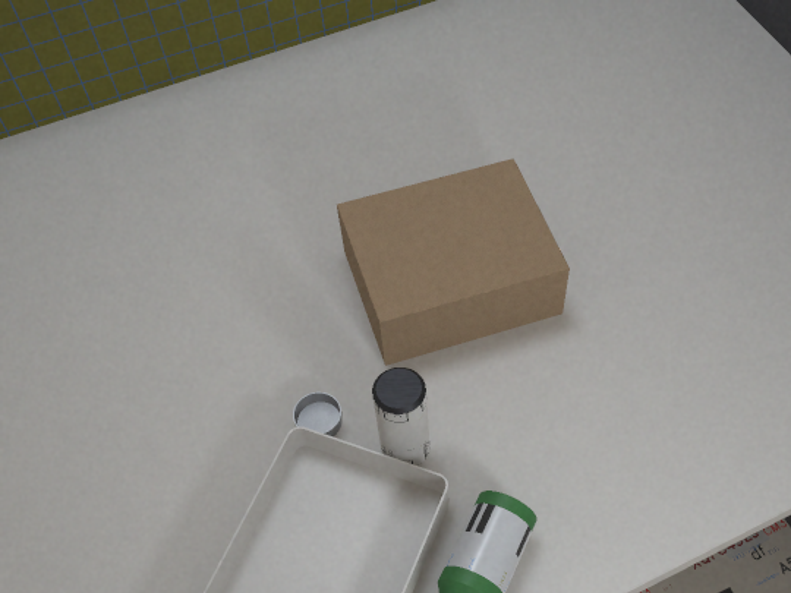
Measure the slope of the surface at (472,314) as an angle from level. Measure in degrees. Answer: 90
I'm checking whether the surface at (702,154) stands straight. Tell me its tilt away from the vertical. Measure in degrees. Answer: 90
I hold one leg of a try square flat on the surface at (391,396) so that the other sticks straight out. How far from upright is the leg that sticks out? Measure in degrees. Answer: 0
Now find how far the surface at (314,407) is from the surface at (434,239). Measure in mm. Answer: 234
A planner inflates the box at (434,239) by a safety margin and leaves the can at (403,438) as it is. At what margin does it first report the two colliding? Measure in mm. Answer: 83
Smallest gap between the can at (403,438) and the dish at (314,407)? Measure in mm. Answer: 50
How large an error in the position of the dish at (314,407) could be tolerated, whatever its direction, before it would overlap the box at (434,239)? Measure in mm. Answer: 74
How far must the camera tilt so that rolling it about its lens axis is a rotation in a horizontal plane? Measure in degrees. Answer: 36
